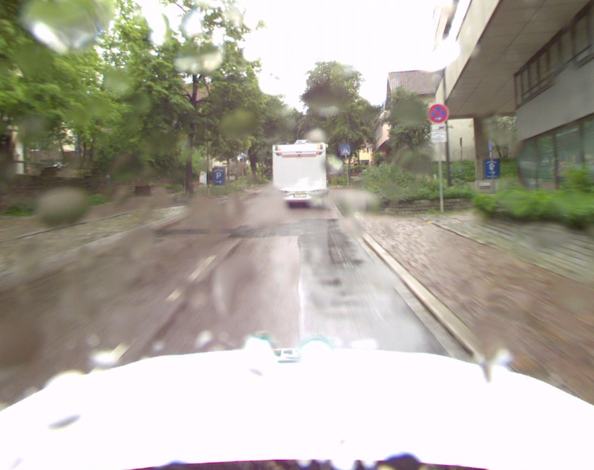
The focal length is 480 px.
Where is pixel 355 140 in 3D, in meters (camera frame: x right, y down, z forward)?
(5.04, -8.20, 41.63)

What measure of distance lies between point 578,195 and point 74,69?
54.8 ft

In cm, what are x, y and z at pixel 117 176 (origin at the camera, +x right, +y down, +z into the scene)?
(-1017, -329, 2688)

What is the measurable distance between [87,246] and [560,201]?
9.35 m

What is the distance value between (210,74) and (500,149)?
2739 cm

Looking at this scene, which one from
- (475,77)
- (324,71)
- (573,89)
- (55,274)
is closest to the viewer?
(55,274)

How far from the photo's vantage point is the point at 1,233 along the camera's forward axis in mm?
12814

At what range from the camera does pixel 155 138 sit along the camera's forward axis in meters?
27.2

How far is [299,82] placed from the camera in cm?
4822

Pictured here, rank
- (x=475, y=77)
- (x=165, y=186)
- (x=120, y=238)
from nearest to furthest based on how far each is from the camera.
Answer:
(x=120, y=238) < (x=475, y=77) < (x=165, y=186)

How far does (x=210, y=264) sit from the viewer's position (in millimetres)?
8121

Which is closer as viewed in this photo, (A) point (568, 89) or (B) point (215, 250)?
(B) point (215, 250)

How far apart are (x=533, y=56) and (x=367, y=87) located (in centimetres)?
3309

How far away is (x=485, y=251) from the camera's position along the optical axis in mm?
8295

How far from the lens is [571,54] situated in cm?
1450

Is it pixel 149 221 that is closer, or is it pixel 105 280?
pixel 105 280

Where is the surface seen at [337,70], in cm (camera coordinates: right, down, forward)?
(355, -1452, 4162)

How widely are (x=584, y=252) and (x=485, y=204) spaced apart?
3694 millimetres

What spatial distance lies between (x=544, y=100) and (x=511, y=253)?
12402mm

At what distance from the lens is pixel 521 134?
830 inches

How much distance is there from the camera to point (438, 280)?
6.43 m

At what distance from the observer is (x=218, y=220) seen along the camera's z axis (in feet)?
50.5

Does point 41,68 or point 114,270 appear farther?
point 41,68
